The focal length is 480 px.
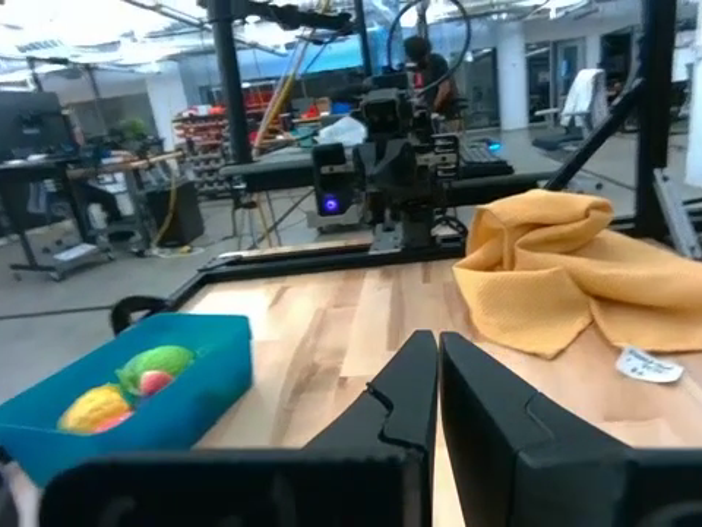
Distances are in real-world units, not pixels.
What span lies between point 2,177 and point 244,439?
473.9 cm

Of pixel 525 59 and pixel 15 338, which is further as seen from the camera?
pixel 525 59

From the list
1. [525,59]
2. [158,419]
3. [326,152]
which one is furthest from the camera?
[525,59]

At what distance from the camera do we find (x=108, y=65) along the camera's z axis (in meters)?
4.697

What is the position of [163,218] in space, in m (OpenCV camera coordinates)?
(-1.625, -0.387, 4.282)

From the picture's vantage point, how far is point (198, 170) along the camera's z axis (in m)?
4.546

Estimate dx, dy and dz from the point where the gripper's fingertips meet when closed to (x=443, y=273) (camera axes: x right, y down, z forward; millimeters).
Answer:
(126, -5, 621)

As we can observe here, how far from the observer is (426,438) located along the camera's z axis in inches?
2.39

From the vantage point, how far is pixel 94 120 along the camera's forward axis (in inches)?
189.33

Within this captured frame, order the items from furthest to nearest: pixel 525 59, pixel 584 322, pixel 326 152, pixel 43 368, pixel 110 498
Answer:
pixel 525 59 > pixel 43 368 > pixel 326 152 > pixel 584 322 > pixel 110 498

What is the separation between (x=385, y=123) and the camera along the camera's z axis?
0.591m

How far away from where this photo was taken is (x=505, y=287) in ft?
1.780

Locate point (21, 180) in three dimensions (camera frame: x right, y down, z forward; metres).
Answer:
(-2.747, -0.690, 4.196)

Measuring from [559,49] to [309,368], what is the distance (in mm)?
4692

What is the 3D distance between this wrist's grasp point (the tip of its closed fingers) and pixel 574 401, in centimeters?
35.5

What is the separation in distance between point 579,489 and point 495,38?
4.860 metres

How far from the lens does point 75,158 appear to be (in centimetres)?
431.9

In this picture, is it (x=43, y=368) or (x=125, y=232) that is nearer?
(x=43, y=368)

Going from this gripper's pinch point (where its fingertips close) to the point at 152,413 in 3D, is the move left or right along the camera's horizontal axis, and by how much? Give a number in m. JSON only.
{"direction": "left", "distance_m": 0.174}

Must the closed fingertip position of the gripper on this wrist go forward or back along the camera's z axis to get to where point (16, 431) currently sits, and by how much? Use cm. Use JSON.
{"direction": "forward", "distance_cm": 26.4}

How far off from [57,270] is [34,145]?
136.8 cm

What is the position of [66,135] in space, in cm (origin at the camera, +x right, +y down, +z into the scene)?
(-256.6, -116.0, 451.6)

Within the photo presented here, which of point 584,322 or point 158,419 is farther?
point 584,322

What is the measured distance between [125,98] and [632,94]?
198.55 inches

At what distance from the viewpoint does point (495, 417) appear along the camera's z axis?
64mm

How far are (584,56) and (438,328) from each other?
465.2cm

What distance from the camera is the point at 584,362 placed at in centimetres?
44.9
